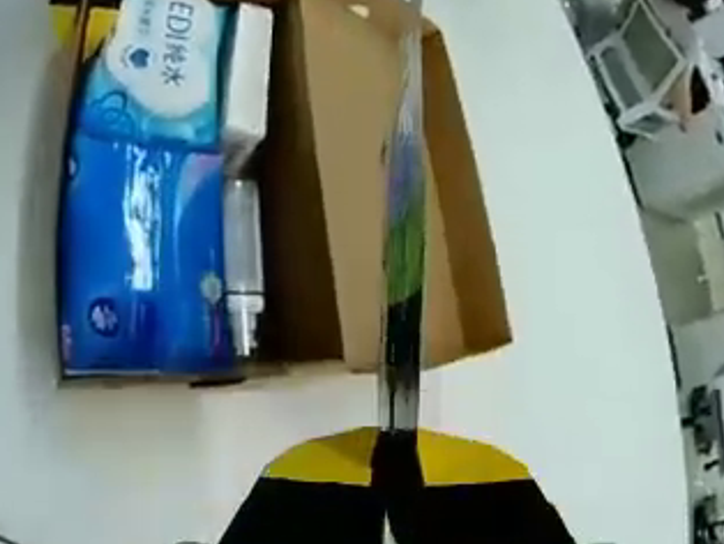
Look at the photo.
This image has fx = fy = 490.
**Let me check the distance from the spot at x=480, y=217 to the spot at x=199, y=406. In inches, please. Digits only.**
9.8

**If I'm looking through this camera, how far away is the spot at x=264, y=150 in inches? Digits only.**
12.7

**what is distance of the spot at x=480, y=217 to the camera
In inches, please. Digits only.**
14.7

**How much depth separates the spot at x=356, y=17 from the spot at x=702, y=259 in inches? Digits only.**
100.7

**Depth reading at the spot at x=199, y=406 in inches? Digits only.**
11.5

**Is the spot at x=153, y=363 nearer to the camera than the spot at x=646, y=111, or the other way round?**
spot at x=153, y=363

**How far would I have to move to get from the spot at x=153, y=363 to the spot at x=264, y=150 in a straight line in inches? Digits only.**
6.4

